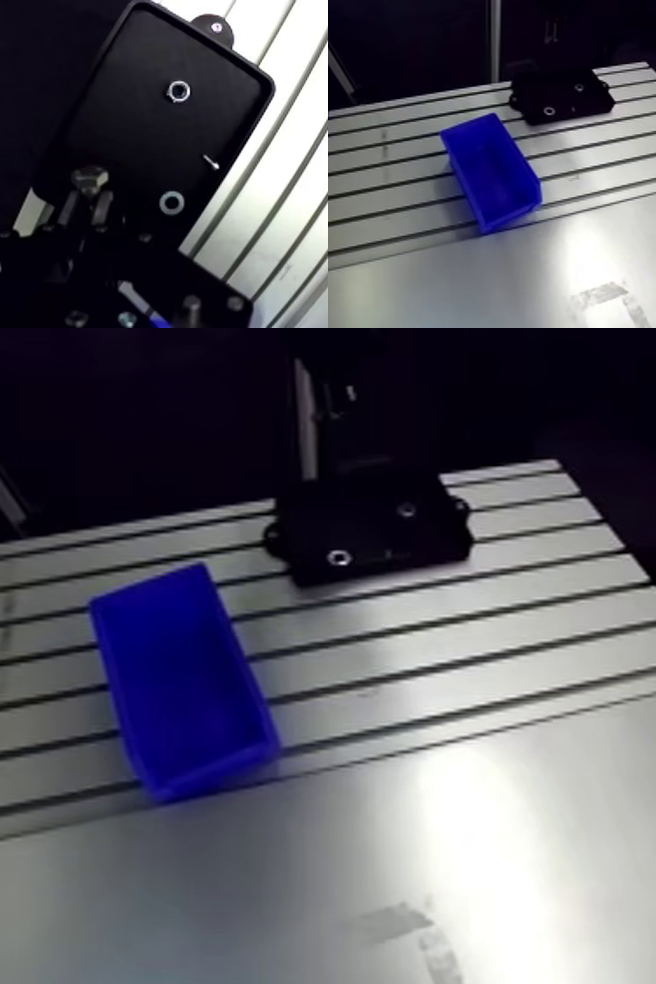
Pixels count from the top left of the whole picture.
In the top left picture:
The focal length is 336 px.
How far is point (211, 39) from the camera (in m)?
0.264
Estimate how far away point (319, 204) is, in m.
0.333
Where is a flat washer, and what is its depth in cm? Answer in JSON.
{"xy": [172, 202], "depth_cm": 31.5}
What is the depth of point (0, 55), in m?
1.159
